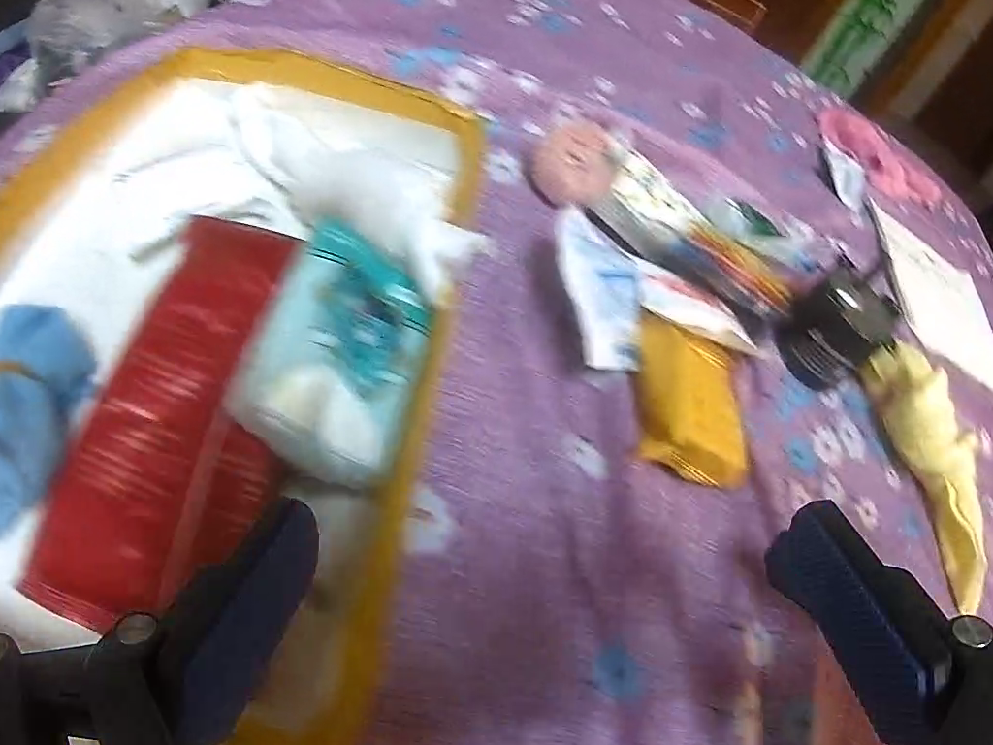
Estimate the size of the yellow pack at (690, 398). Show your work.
True size ~ 7.0 cm
Edges: (688, 331), (694, 483)
Size in pixels = sqrt((694 - 688)**2 + (483 - 331)**2) = 152 px
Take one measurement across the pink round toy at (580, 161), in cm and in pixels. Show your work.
True size ~ 5.3 cm
Edges: (525, 167), (613, 159)
Size in pixels = sqrt((613 - 525)**2 + (167 - 159)**2) = 88 px
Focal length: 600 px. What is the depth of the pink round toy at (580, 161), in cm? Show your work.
Depth = focal length * true size / size in pixels = 600 * 5.3 / 88 = 36.1 cm
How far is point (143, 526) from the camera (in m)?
0.137
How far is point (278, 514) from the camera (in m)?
0.096
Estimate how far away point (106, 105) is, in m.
0.212
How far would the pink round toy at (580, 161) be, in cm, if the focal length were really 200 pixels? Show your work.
Depth = focal length * true size / size in pixels = 200 * 5.3 / 88 = 12.0 cm
